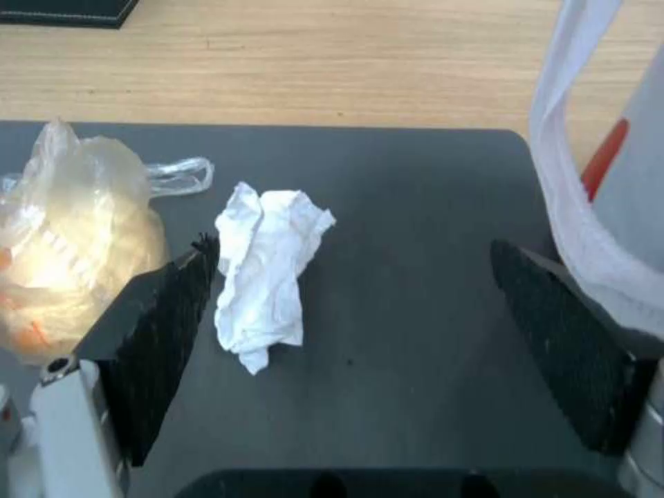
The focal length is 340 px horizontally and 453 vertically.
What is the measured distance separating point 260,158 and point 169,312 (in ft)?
0.606

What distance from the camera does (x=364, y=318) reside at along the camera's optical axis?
201 mm

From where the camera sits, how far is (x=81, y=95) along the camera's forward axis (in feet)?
0.978

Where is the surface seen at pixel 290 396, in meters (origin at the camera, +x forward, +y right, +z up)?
(0.177, -0.023, -0.059)

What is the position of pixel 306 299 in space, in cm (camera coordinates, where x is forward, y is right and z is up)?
(20.6, -1.7, -2.3)

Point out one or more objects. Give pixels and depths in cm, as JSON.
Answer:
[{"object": "crumpled tissue", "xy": [266, 273], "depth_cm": 17.5}, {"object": "yellowish bag", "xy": [69, 243], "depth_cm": 15.4}]

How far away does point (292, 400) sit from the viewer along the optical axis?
17.6 centimetres

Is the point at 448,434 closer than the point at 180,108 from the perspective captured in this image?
Yes

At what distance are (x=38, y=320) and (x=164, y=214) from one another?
0.091m

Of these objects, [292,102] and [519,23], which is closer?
[292,102]

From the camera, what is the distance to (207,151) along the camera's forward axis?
0.267 meters

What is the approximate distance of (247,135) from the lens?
278 mm

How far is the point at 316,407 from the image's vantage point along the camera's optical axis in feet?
0.574

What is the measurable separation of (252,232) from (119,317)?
92 mm

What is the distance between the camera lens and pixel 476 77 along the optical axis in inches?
13.36

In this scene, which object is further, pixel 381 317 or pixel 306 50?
pixel 306 50

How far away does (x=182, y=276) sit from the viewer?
0.331 ft

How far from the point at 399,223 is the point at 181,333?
0.556ft
